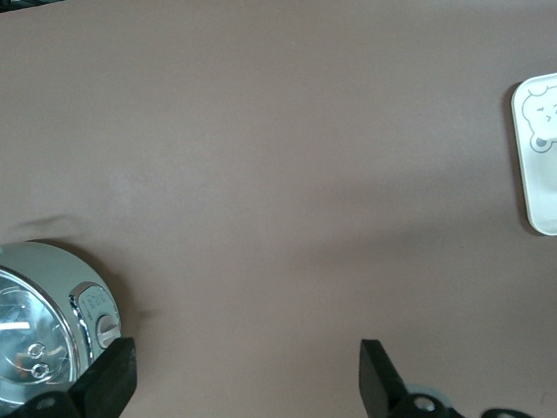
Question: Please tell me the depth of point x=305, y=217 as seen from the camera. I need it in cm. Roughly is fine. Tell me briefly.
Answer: In camera coordinates, point x=305, y=217 has a depth of 54 cm.

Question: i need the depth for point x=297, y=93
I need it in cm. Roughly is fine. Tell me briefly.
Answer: Measured from the camera, point x=297, y=93 is 53 cm away.

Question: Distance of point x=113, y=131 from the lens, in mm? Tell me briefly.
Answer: The camera is separated from point x=113, y=131 by 525 mm.

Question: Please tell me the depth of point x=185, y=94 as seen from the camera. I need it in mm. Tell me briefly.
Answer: The depth of point x=185, y=94 is 526 mm.

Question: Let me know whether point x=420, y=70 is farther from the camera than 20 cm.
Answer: Yes.

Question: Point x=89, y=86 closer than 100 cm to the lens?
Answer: Yes.

